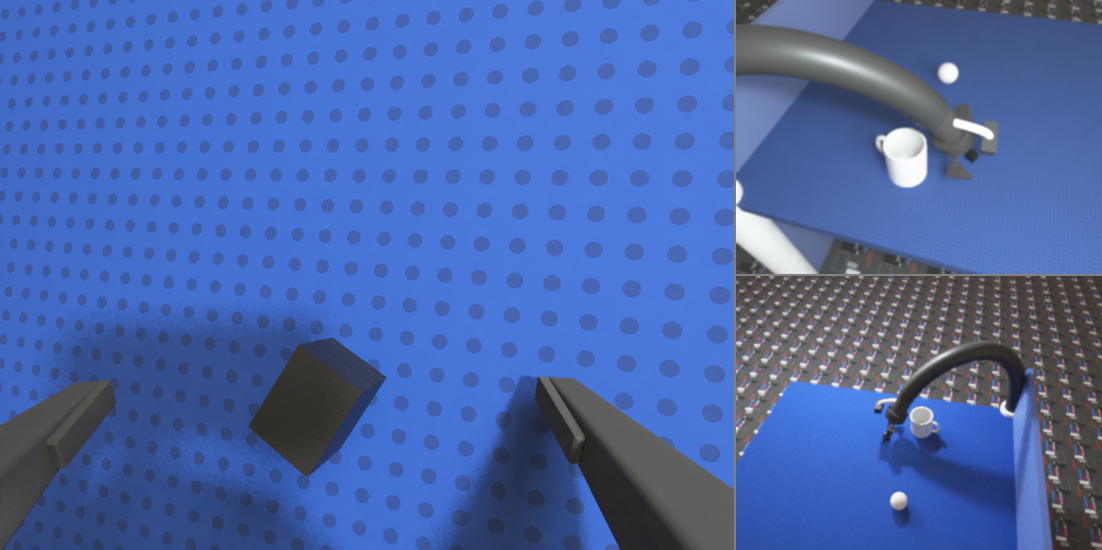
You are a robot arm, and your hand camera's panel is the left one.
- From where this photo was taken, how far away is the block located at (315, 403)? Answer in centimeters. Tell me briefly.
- 10.8 cm or so.
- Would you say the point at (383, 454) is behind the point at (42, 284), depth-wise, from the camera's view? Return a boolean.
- False
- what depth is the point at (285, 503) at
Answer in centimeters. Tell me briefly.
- About 13.2 cm from the camera.
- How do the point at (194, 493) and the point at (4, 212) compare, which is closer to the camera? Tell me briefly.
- Closer: the point at (194, 493)
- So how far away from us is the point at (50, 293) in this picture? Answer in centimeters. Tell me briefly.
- Close to 16.3 cm.
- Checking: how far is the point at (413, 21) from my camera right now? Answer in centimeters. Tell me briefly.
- Approximately 12.8 cm.
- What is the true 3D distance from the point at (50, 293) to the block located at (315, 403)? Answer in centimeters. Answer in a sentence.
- I get 11.6 cm.
